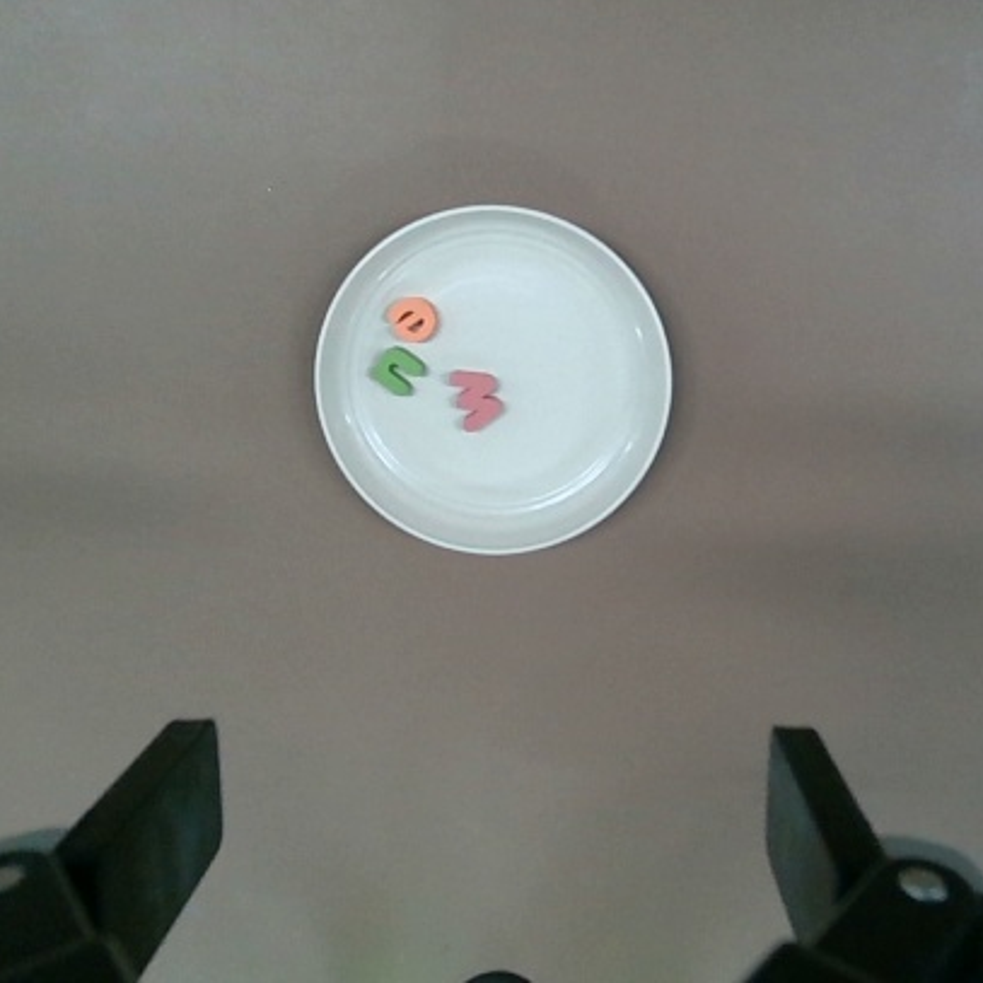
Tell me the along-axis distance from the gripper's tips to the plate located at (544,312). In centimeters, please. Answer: 37.6 cm
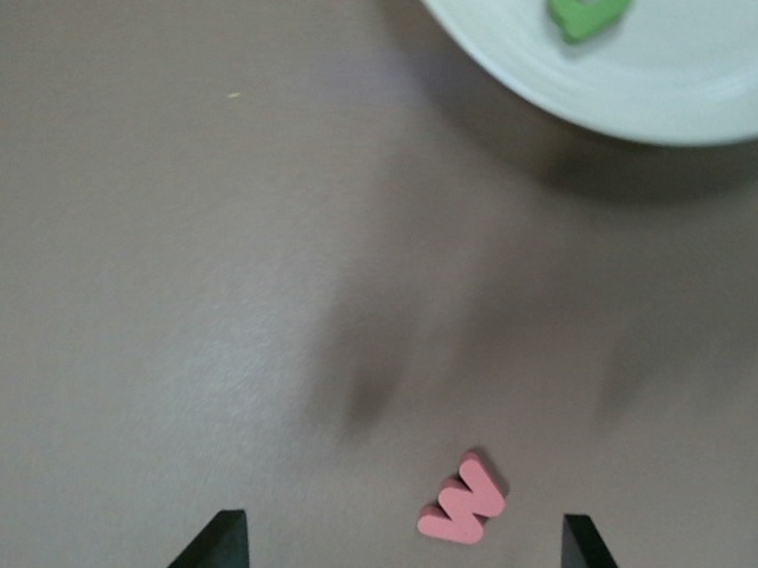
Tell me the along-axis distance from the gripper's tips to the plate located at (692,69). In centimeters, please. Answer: 3.3 cm
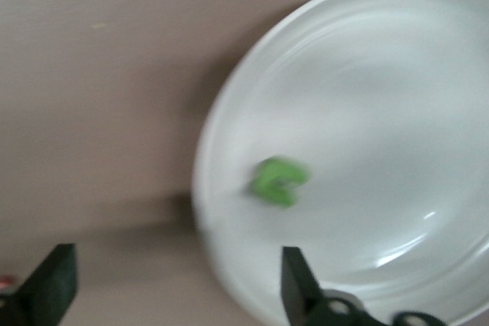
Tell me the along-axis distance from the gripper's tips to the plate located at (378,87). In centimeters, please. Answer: 3.6 cm
